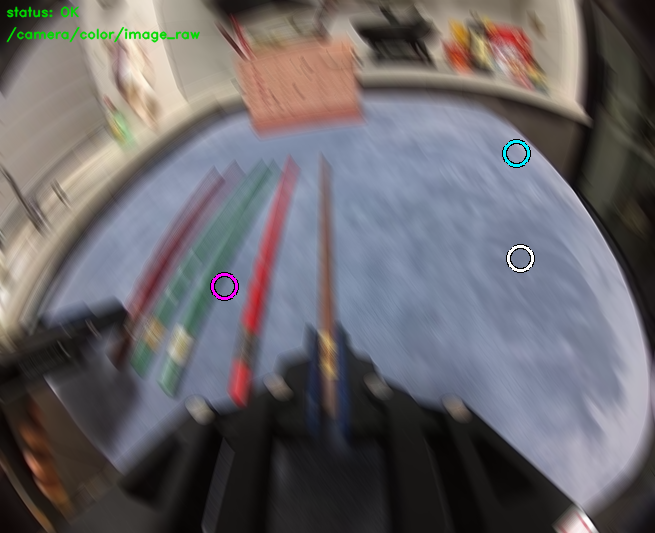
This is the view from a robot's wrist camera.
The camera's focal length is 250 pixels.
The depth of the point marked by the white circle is 13.9 cm.
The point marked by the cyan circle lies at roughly 23.8 cm from the camera.
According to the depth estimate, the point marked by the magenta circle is 15.9 cm from the camera.
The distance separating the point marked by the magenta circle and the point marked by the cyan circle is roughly 36.7 cm.
